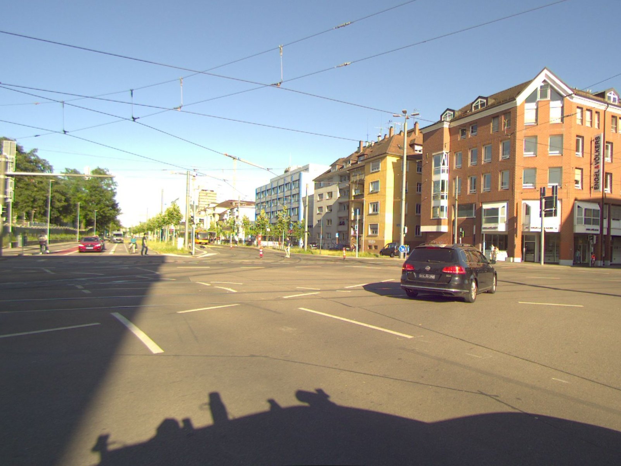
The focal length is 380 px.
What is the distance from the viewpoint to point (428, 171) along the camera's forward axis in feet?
166

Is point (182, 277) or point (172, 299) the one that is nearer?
point (172, 299)

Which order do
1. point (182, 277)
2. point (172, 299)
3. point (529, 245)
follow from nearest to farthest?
point (172, 299), point (182, 277), point (529, 245)

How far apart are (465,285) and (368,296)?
2398 mm

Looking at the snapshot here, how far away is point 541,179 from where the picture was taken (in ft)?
130

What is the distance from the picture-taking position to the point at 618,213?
138 ft

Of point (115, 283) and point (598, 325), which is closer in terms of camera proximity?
point (598, 325)

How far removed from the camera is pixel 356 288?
11512 millimetres

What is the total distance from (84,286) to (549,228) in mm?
41831

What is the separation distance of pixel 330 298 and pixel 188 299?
10.7ft

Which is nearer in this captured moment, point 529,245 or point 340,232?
point 529,245

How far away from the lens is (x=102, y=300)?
8142 millimetres

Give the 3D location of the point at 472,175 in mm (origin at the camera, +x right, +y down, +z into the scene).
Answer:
(20131, -6812, 46711)

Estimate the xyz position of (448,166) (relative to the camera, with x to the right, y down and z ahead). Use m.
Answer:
(17.95, -8.32, 48.85)

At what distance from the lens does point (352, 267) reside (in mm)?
19437

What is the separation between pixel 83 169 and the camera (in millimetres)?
26931

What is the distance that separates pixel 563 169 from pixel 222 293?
4142 cm

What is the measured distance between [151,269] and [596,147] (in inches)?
1729

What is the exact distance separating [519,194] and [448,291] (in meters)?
37.2

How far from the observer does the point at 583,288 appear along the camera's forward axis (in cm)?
1334

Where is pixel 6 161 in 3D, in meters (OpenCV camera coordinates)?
(-19.23, -4.37, 25.09)

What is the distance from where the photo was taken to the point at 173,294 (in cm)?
927

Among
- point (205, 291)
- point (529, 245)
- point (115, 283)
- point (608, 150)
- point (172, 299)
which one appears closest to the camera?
point (172, 299)
